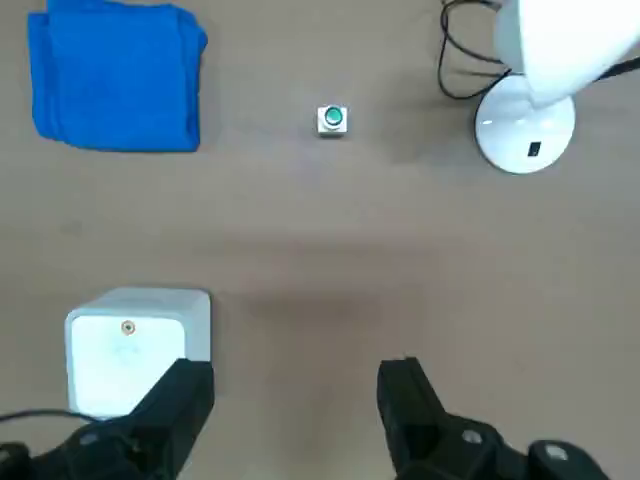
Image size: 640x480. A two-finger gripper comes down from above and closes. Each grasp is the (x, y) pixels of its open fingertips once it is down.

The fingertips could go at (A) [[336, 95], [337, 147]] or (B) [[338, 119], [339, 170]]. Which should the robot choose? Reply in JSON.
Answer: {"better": "A", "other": "finger_hits_object"}

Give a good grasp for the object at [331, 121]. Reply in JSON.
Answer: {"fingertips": [[310, 121], [352, 121]]}

